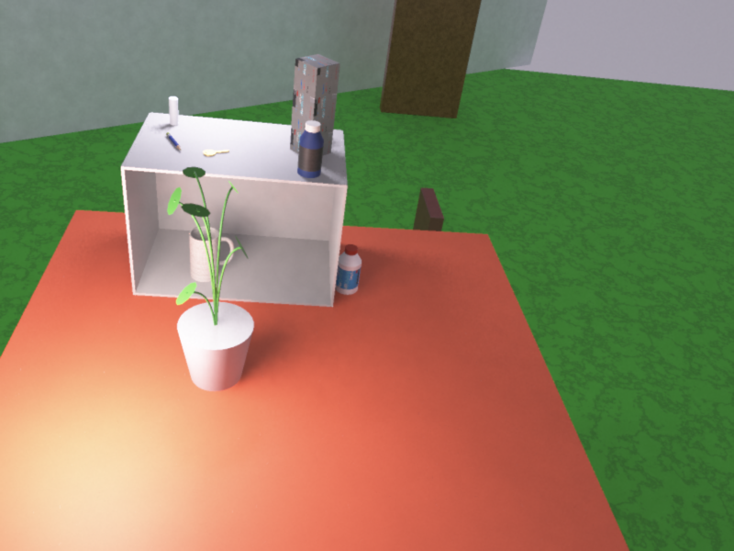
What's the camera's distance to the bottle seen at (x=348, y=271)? The distance from the camera to the bottle seen at (x=348, y=271) is 1.58 m.
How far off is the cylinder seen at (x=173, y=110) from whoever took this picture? The depth of the cylinder seen at (x=173, y=110) is 1.50 m.
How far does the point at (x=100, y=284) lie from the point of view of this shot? The point at (x=100, y=284) lies at roughly 1.54 m from the camera.
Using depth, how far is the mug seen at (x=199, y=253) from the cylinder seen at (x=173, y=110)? As the crow flies, the mug seen at (x=199, y=253) to the cylinder seen at (x=173, y=110) is 0.33 m.
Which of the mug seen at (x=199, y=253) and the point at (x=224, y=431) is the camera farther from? Checking the mug seen at (x=199, y=253) against the point at (x=224, y=431), the farther from the camera turns out to be the mug seen at (x=199, y=253).
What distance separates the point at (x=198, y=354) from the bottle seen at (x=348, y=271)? The direct distance between the point at (x=198, y=354) and the bottle seen at (x=348, y=271) works out to 0.47 m.
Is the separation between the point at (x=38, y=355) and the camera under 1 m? no
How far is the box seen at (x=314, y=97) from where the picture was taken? Seen from the camera, the box seen at (x=314, y=97) lies at a depth of 1.39 m.
